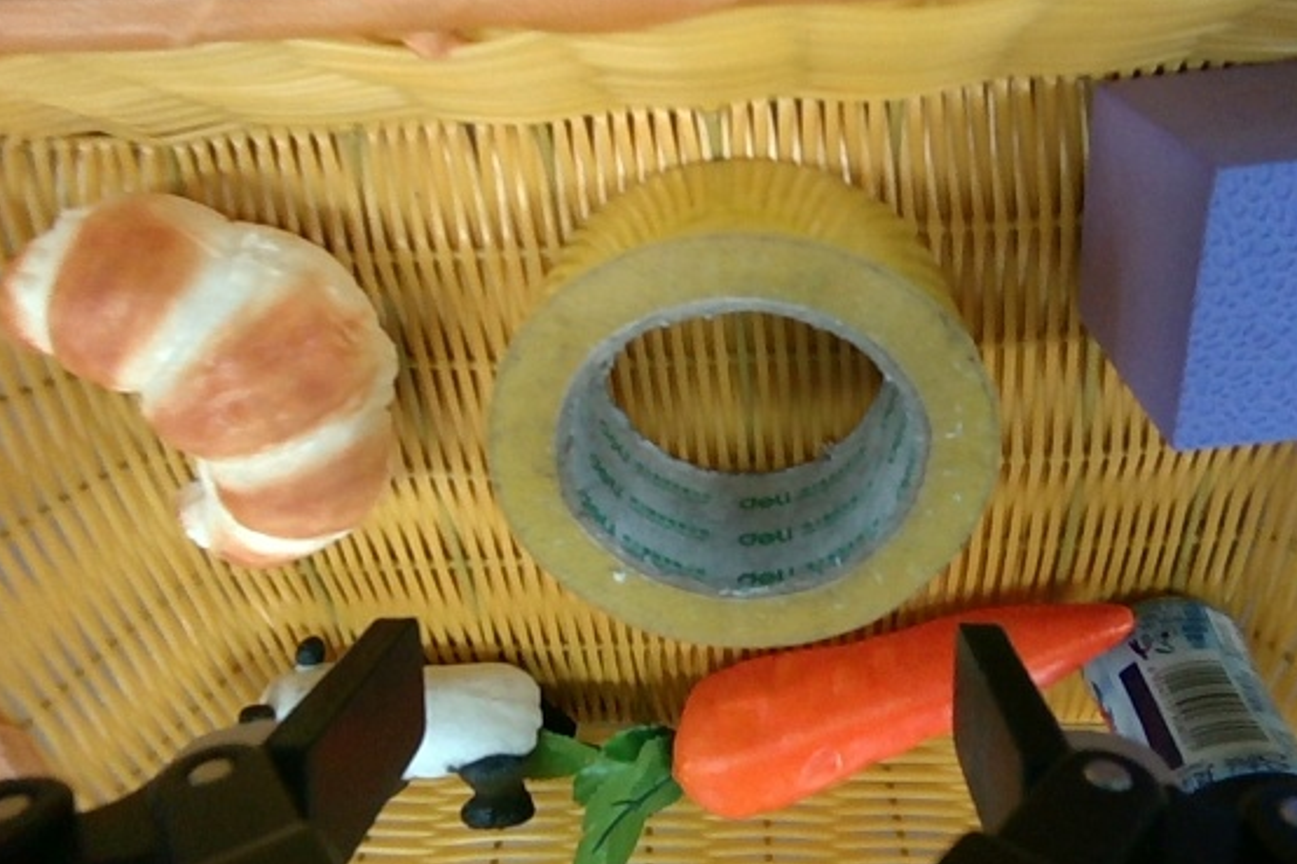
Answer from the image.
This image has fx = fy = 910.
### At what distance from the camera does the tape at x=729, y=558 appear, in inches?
9.0 in

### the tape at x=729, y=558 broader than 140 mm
nope

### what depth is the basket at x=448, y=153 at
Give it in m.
0.221 m

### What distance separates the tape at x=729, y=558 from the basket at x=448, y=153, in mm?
122 mm

